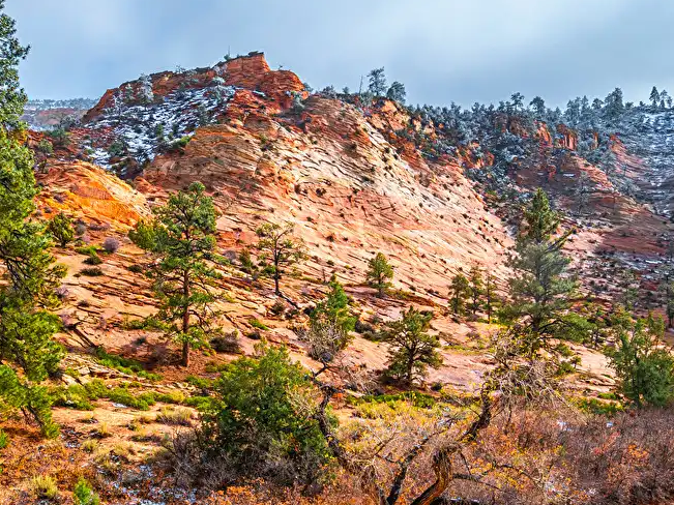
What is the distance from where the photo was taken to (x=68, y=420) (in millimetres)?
23450

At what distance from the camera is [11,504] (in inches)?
536

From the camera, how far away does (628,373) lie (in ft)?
122

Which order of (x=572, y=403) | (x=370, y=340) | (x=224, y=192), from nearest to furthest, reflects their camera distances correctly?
1. (x=572, y=403)
2. (x=370, y=340)
3. (x=224, y=192)

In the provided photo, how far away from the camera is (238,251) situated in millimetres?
61242

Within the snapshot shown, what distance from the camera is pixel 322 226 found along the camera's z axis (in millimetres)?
80410

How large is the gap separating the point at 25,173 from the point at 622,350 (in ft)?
107

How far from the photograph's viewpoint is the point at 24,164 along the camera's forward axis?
19000mm

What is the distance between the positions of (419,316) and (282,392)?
2274cm

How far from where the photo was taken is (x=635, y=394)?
3668 centimetres

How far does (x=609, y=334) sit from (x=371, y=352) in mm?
34048

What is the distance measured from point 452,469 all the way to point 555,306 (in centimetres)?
2469

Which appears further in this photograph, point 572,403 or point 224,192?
point 224,192

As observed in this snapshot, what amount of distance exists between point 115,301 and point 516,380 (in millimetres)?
26298

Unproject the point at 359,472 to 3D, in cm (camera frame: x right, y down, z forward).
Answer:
(51, 628, 1867)

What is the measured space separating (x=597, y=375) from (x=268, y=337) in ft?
86.8

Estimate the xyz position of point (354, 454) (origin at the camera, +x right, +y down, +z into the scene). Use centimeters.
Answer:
(38, 616, 1993)

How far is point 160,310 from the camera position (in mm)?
39384

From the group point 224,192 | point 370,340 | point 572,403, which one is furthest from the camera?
point 224,192

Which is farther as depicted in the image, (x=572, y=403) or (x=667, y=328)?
(x=667, y=328)

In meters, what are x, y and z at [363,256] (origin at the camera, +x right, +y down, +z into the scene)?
(2.14, 1.24, 77.89)

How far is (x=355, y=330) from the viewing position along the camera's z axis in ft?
161
